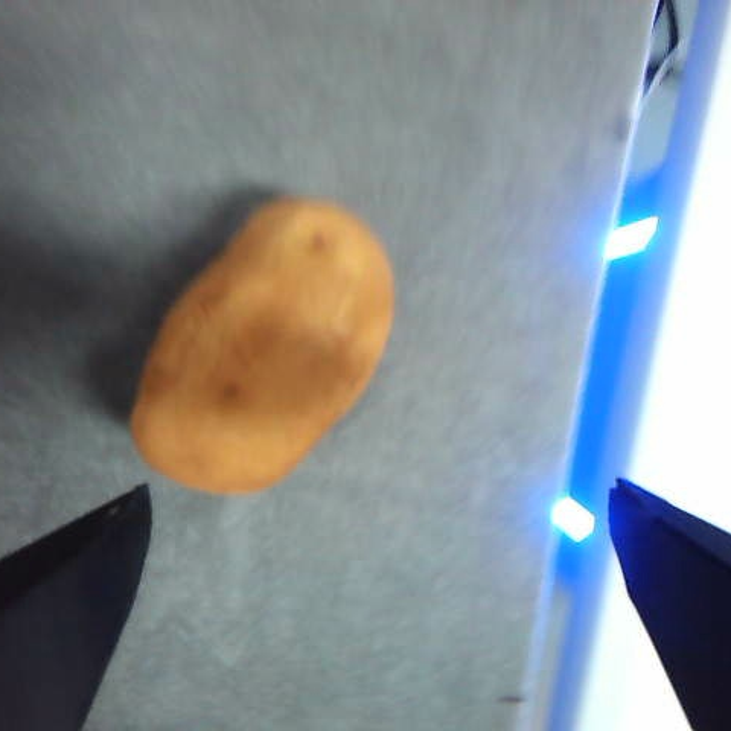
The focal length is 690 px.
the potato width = 0.06 meters
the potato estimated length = 0.10 meters
